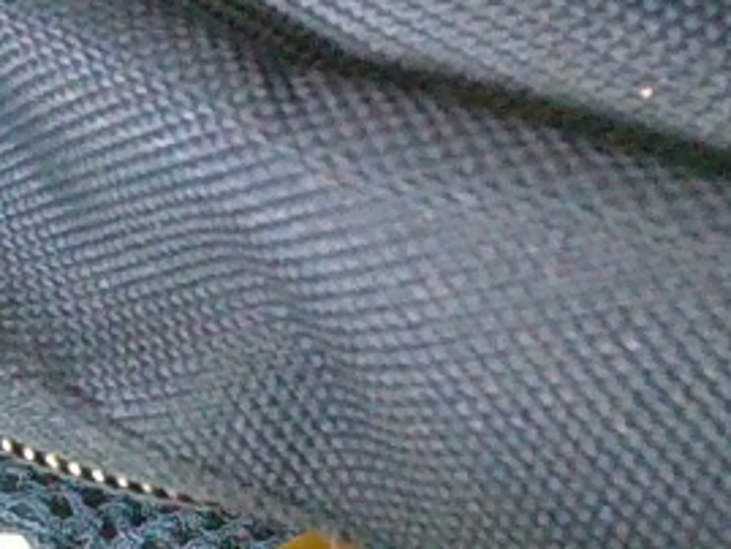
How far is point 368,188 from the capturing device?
0.239 feet

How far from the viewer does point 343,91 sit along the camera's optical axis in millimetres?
75

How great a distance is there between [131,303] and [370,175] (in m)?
0.029

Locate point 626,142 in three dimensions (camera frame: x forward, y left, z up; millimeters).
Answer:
(68, -17, 9)

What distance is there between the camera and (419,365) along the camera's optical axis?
7.3 centimetres

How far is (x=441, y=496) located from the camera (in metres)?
0.076

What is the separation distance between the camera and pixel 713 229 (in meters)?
0.065

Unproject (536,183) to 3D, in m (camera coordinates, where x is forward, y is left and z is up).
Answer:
(0.068, -0.011, 0.006)

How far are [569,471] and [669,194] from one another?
0.063ft

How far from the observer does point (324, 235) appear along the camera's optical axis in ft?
0.246

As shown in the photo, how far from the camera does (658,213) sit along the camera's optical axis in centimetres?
6.6

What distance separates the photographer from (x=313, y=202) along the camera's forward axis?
0.246 ft

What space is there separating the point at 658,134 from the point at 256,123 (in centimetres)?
2.8

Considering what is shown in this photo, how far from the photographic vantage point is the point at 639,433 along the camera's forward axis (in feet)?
0.221

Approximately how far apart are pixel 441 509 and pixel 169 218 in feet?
0.101

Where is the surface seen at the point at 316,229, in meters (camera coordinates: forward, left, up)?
(0.075, 0.003, 0.003)
